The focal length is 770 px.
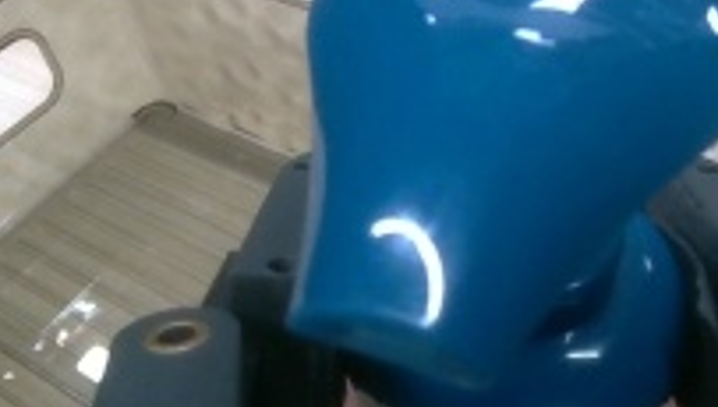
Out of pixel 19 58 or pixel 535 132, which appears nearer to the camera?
pixel 535 132

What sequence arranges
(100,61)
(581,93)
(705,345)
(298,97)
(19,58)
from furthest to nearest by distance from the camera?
(19,58), (100,61), (298,97), (705,345), (581,93)

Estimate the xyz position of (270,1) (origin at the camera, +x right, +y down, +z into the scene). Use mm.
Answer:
(-27, -64, 242)

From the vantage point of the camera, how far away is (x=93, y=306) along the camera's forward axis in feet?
0.870

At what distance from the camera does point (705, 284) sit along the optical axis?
0.261 feet

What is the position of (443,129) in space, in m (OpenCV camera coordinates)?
(0.007, -0.006, 0.057)

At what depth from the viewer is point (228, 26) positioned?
0.868 ft

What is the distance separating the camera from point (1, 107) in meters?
0.341

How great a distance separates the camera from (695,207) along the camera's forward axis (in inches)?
3.30

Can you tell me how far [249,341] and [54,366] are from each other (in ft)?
0.651

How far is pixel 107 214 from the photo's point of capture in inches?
11.45

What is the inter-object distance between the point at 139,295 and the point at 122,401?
209mm

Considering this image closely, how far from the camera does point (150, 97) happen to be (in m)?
0.322

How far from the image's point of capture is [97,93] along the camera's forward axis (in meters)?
0.302

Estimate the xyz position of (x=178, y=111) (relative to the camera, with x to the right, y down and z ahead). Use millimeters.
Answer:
(-73, -38, 322)

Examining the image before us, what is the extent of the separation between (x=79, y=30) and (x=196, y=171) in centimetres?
6.6

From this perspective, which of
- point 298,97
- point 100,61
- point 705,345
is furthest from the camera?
point 100,61

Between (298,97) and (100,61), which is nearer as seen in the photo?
(298,97)

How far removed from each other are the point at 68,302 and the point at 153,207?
45 millimetres

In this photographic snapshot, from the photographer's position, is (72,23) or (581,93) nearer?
(581,93)

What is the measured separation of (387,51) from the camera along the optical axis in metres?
0.060

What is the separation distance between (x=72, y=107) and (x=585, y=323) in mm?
261

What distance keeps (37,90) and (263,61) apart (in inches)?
5.22
